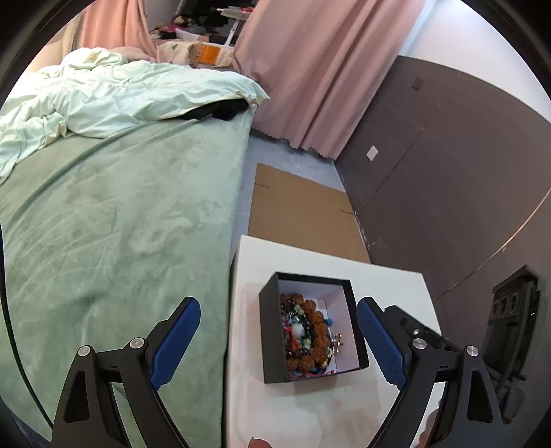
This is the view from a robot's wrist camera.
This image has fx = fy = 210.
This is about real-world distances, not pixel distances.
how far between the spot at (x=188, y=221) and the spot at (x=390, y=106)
1.483 meters.

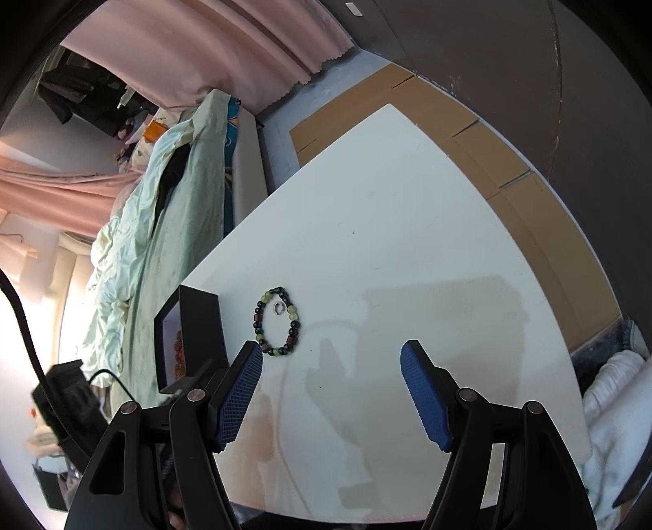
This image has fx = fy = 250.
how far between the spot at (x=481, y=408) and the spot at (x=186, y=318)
0.286 meters.

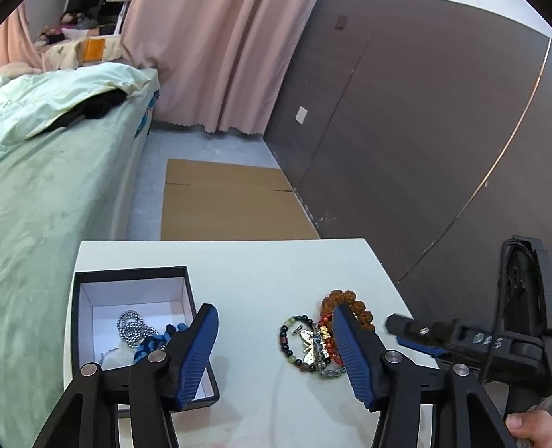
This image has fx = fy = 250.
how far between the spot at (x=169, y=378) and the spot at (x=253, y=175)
1.321 meters.

